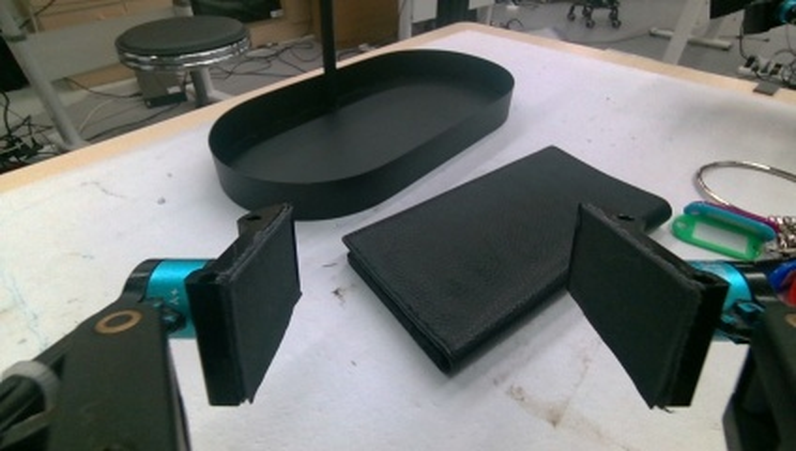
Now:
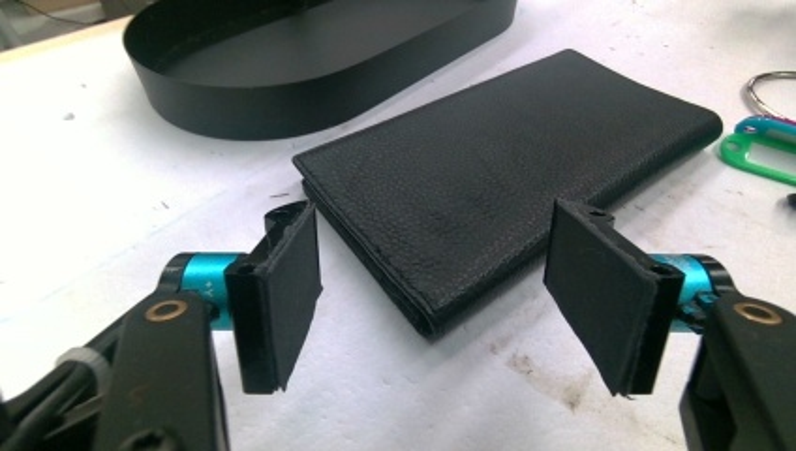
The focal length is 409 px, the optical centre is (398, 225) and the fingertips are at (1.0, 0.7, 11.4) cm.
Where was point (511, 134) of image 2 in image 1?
[506, 218]
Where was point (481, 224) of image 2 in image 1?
[484, 289]
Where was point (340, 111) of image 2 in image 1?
[373, 197]
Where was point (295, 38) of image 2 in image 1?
[330, 135]
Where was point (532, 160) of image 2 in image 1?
[522, 239]
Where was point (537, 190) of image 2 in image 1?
[526, 263]
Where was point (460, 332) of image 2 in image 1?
[471, 370]
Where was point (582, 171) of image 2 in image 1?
[561, 248]
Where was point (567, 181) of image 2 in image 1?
[549, 255]
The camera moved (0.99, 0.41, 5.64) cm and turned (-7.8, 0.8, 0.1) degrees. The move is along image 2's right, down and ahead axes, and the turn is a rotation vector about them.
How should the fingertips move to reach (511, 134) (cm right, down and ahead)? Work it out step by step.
Match in image 1: (506, 218)
Lens distortion: small
Without the rotation = (506, 218) rotated by (7.8, -0.8, -0.1) degrees = (501, 162)
Disparity in y = 162 − 134 = 28 px
Pixels from centre = 162 − 225 = -63 px
Depth = (focal length × move down − pixels from centre × move ahead) / disparity = (409 × 0.41 − (-63) × 5.64) / 28 = (167.69 − (-355.32)) / 28 = 523.01 / 28 = 18.7 cm
Right of the camera = (x − centre x) × depth / focal length = (511 − 398) × 18.7 / 409 = 5.2 cm
Down from the camera = (y − centre y) × depth / focal length = (134 − 225) × 18.7 / 409 = -4.2 cm
From the fingertips = (right, down, depth) − fingertips = (5.2, -4.2, 18.7) − (1.0, 0.7, 11.4) = (4.2, -4.9, 7.3) cm
Is that point where the fingertips would close? no
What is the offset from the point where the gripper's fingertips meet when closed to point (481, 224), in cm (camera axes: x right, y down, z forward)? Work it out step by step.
Match in image 1: (484, 289)
Lens distortion: small
Without the rotation = (484, 289) rotated by (7.8, -0.8, -0.1) degrees = (477, 233)
Disparity in y = 233 − 224 = 9 px, too small to triangulate
Depth by eye ≈ 15.0 cm
Right of the camera = (x − centre x) × depth / focal length = (481 − 398) × 15.0 / 409 = 3.0 cm
Down from the camera = (y − centre y) × depth / focal length = (224 − 225) × 15.0 / 409 = 0.0 cm
From the fingertips = (right, down, depth) − fingertips = (3.0, 0.0, 15.0) − (1.0, 0.7, 11.4) = (2.0, -0.7, 3.6) cm
Is that point where the fingertips would close? no
